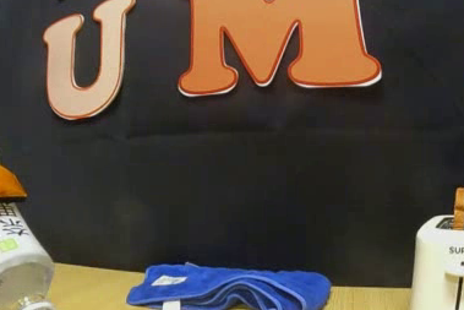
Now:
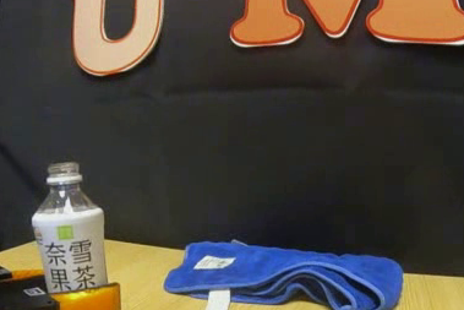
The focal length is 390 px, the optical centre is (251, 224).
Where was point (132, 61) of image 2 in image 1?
[98, 108]
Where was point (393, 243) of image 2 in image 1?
[322, 260]
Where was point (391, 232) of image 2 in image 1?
[319, 250]
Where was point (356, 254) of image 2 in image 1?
[290, 270]
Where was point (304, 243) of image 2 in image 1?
[246, 263]
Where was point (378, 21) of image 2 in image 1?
[298, 70]
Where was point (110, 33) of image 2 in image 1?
[79, 81]
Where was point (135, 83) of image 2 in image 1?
[101, 127]
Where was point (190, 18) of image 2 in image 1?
[146, 68]
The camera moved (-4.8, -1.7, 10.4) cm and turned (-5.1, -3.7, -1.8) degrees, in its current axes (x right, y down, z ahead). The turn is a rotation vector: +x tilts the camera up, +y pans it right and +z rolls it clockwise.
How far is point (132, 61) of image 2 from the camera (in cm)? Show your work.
In image 1: (98, 108)
Lens distortion: too large to triangulate
Estimated depth ~ 63.0 cm
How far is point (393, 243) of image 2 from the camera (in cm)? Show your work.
In image 1: (322, 260)
Lens distortion: too large to triangulate
Estimated depth ~ 54.9 cm
